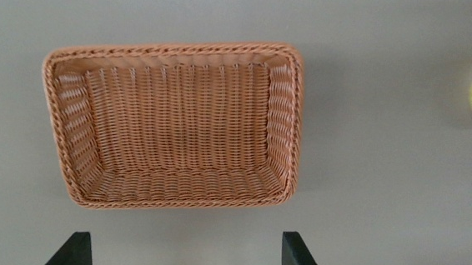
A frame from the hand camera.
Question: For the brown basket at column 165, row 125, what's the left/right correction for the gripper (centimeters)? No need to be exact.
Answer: Maybe 6 cm left.

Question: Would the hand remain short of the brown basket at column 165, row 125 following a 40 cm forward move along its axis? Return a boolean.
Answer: False

